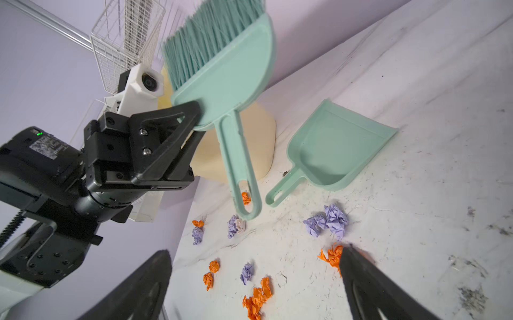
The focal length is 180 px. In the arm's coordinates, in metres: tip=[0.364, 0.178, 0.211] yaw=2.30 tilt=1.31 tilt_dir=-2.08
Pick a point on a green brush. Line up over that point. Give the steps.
Green brush: pixel (220, 52)
Where the gripper would land: (394, 283)
Error right in the picture ≈ 0.013 m (measured in the arm's xy plane; from this camera angle, the point appears left of the landing spot)
Error up in the picture ≈ 0.142 m
Picture right, in the arm's axes = (cos(yaw), sin(yaw)) = (cos(2.30), sin(2.30)) = (-0.666, 0.746)
Picture up, in the arm's axes = (-sin(yaw), cos(yaw)) = (-0.746, -0.666)
Move = error right * picture right + error up * picture up = 0.013 * (-0.666, 0.746) + 0.142 * (-0.746, -0.666) = (-0.115, -0.085) m
New position = tip + move = (0.364, 0.178) + (-0.115, -0.085) = (0.249, 0.093) m
Length of the move = sqrt((-0.115)^2 + (-0.085)^2) = 0.143 m
Already lined up (within 0.02 m)? 0.143 >= 0.02, so no
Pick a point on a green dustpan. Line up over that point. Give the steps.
Green dustpan: pixel (339, 139)
Where the gripper would land: (394, 283)
Error right in the picture ≈ 0.006 m (measured in the arm's xy plane; from this camera angle, the point appears left of the landing spot)
Error up in the picture ≈ 0.188 m
Picture right, in the arm's axes = (cos(yaw), sin(yaw)) = (cos(2.30), sin(2.30)) = (-0.666, 0.746)
Picture up, in the arm's axes = (-sin(yaw), cos(yaw)) = (-0.746, -0.666)
Move = error right * picture right + error up * picture up = 0.006 * (-0.666, 0.746) + 0.188 * (-0.746, -0.666) = (-0.144, -0.121) m
New position = tip + move = (0.364, 0.178) + (-0.144, -0.121) = (0.220, 0.057) m
Length of the move = sqrt((-0.144)^2 + (-0.121)^2) = 0.188 m
Already lined up (within 0.02 m)? 0.188 >= 0.02, so no
